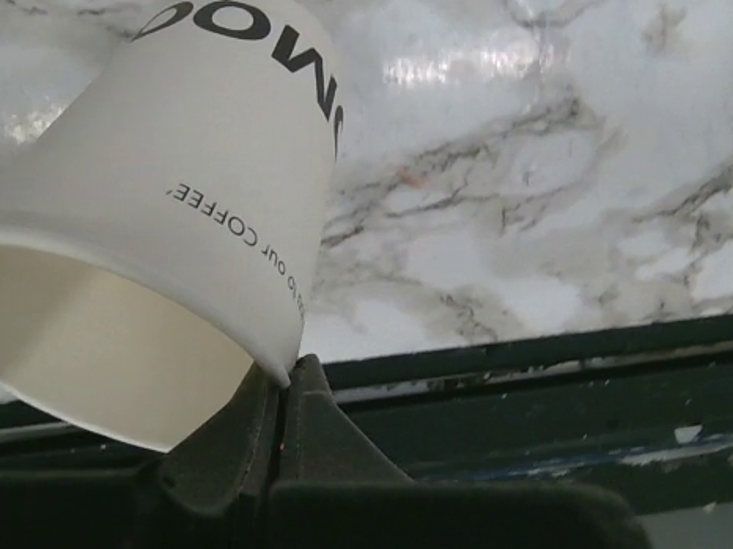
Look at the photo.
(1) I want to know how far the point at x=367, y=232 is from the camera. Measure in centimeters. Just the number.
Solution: 26.1
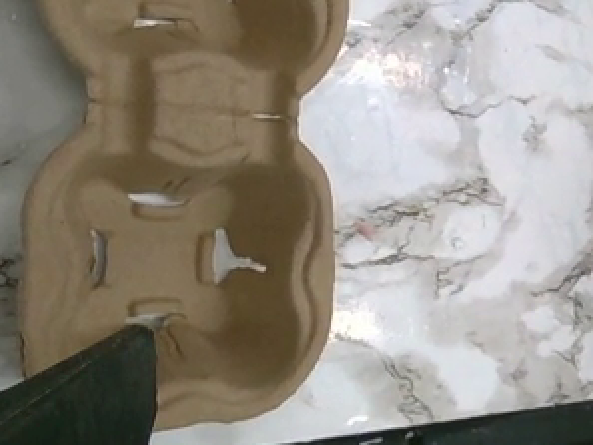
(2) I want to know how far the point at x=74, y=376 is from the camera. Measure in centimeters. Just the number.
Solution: 12.1
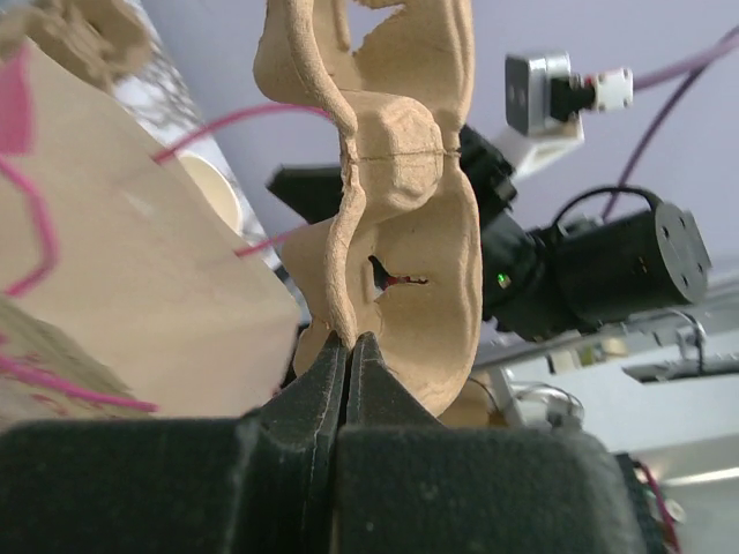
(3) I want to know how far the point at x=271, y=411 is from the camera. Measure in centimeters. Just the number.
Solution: 8.2
